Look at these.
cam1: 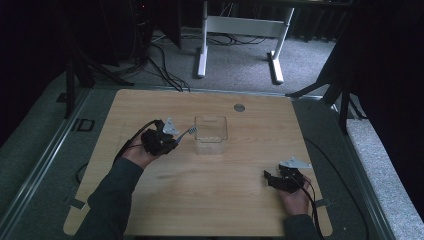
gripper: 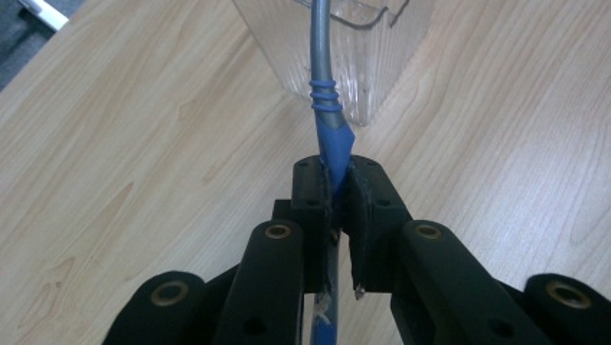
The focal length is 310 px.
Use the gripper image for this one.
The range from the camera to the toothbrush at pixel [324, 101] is 9.4cm.
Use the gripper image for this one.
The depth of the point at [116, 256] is 23.4cm.
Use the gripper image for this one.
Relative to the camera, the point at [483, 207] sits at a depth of 19.8cm.
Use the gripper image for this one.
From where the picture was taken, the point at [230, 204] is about 23.0cm away.
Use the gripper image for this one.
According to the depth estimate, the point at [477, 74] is 22.6cm from the camera.
